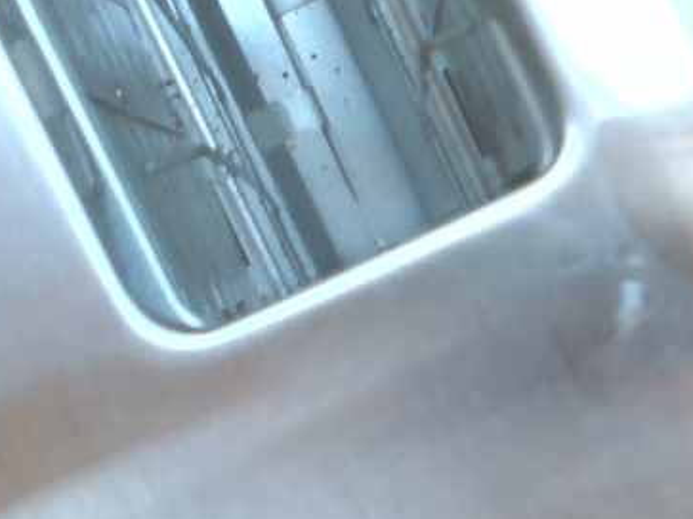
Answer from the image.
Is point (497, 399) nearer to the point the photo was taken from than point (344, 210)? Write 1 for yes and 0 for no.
1
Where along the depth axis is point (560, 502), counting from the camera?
approx. 9.0 cm
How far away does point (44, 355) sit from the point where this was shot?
approx. 9.0 cm
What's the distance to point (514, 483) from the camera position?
approx. 9.0 cm
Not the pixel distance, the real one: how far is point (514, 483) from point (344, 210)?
approx. 16.1 cm
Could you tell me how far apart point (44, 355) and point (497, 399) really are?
approx. 3.4 cm
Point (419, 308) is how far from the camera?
approx. 9.0 cm
